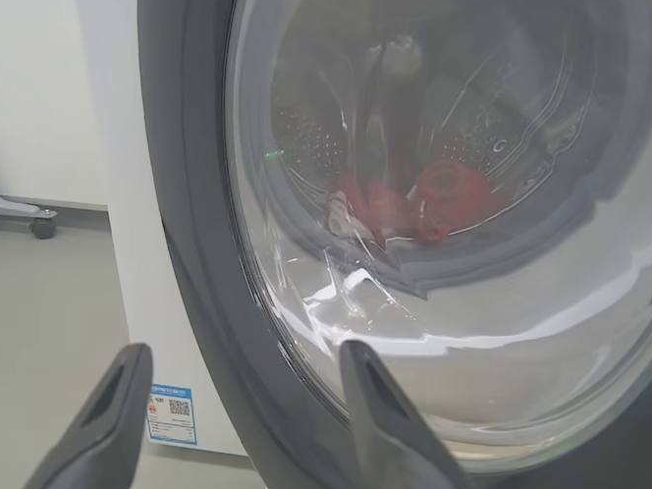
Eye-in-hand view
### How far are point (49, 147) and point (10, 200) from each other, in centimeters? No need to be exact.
19 centimeters

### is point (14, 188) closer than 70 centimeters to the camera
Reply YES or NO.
NO

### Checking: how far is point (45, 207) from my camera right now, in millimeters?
1036 millimeters

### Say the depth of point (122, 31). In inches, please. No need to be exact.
14 inches

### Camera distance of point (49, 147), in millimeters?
1012 millimeters

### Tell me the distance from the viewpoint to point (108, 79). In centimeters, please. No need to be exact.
38 centimeters

